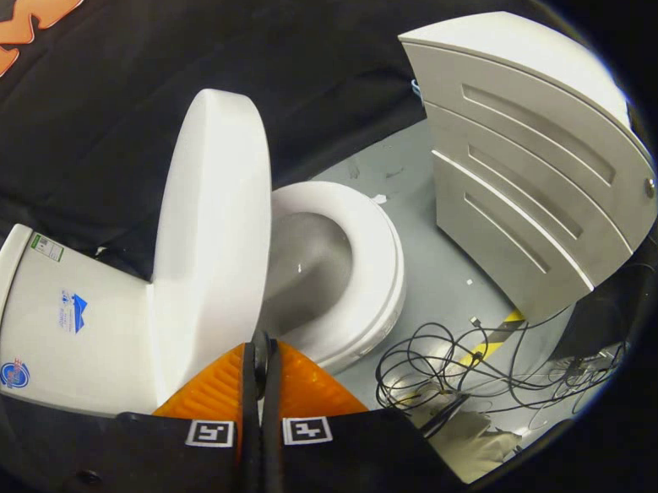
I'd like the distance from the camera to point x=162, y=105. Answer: Its depth is about 66.5 cm.
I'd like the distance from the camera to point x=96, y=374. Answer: Its depth is about 26.7 cm.
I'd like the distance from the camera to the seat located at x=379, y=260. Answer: Its depth is about 37.7 cm.
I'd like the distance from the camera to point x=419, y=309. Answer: Its depth is about 77.4 cm.
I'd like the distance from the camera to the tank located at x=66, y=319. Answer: Its depth is about 27.5 cm.
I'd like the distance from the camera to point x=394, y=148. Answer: Its depth is about 127.6 cm.
